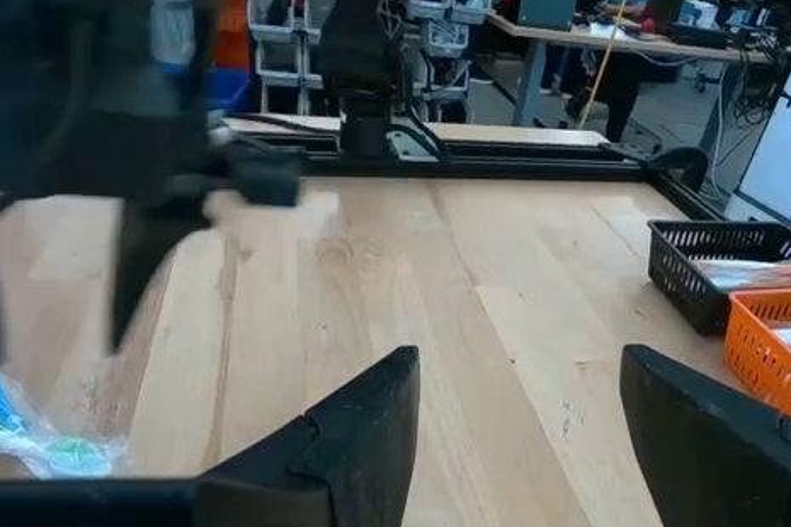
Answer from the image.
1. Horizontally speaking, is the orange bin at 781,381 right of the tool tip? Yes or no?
yes
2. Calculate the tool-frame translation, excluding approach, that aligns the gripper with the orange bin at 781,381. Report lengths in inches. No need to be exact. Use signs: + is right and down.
8, 5
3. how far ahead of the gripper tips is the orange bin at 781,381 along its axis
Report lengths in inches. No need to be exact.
9
